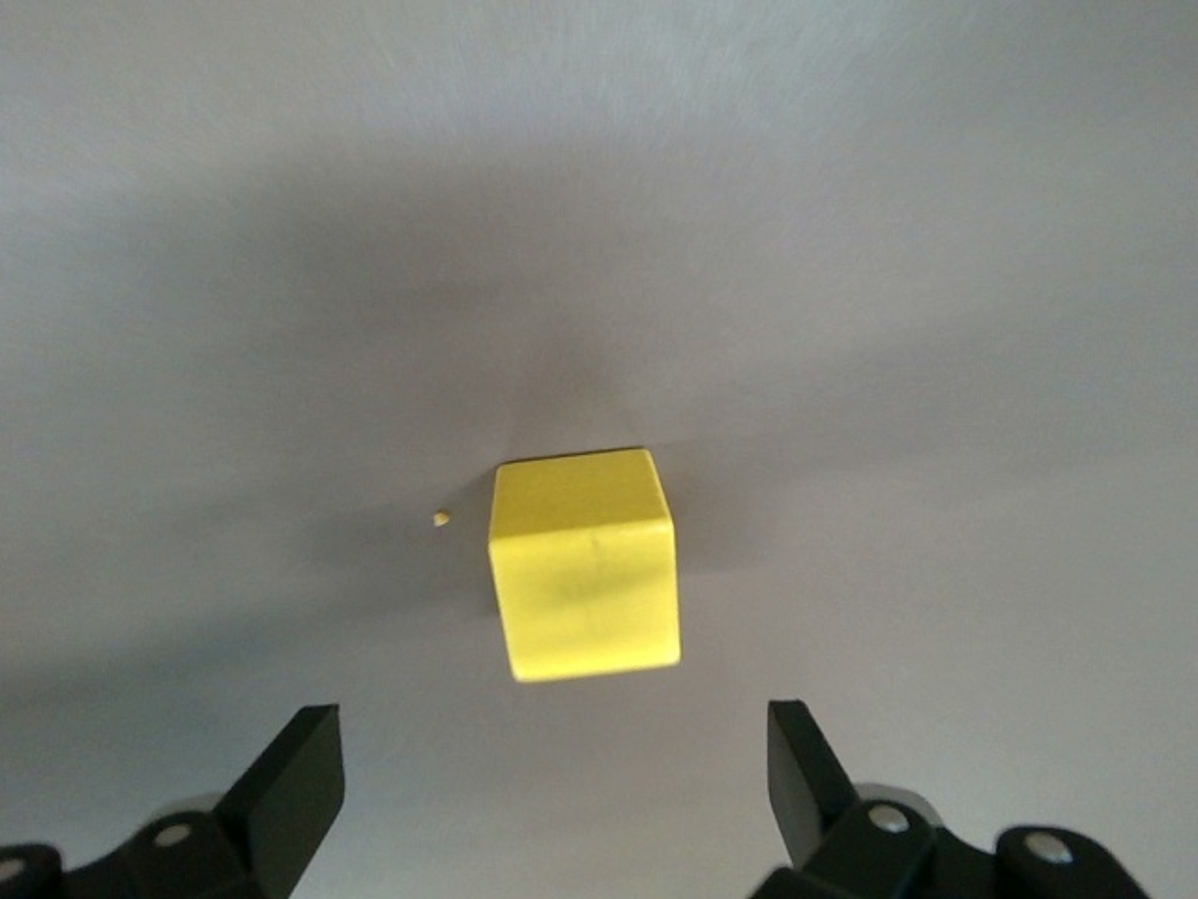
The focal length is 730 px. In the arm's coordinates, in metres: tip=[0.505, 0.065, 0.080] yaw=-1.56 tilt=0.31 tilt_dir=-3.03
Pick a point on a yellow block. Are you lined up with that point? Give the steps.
Yellow block: at (584, 570)
Spot straight below the gripper: (557, 625)
Error right in the picture ≈ 0.007 m
Error up in the picture ≈ 0.017 m
Picture right, in the arm's axes = (cos(yaw), sin(yaw)) = (cos(-1.56), sin(-1.56)) = (0.011, -1.000)
Picture up, in the arm's axes = (-sin(yaw), cos(yaw)) = (1.000, 0.011)
Move = error right · picture right + error up · picture up = 0.007 · (0.011, -1.000) + 0.017 · (1.000, 0.011) = (0.017, -0.007) m
Goal = tip + move = (0.505, 0.065) + (0.017, -0.007) = (0.522, 0.058) m
Length of the move = √(0.017² + (-0.007)²) = 0.018 m
Lined up (within 0.02 m)? 0.018 < 0.02, so yes
